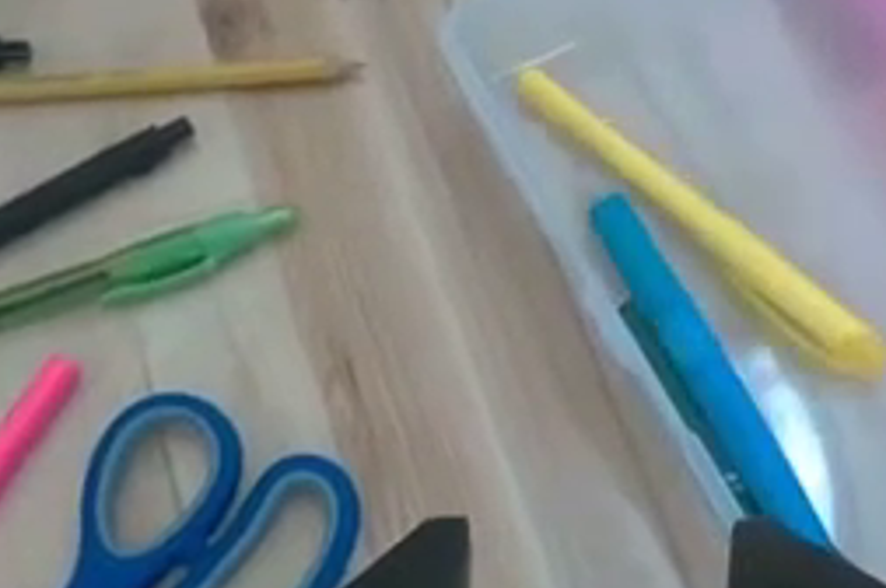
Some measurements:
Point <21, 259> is 0.0 in above the table.
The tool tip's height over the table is 7.7 in.
